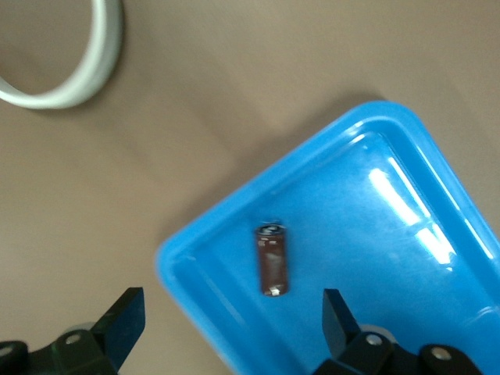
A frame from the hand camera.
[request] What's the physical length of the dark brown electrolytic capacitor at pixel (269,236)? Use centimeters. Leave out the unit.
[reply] 6.4
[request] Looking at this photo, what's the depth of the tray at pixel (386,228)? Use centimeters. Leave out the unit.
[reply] 27.0
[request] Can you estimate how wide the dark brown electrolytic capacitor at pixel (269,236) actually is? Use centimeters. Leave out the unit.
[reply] 2.3
